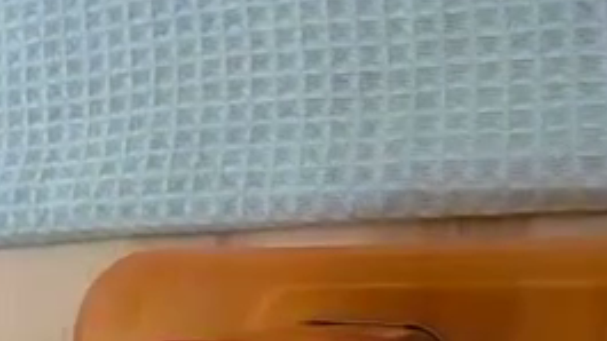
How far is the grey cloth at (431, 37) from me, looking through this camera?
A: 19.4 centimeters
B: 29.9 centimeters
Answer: A
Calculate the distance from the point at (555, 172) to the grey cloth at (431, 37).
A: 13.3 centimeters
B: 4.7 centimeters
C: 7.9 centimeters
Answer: B
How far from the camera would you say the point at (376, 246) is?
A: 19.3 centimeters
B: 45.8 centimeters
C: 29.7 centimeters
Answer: A
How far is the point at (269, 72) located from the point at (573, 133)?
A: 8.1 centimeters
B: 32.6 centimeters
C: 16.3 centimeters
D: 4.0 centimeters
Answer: A
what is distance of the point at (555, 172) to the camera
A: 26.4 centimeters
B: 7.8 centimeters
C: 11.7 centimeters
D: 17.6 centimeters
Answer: D
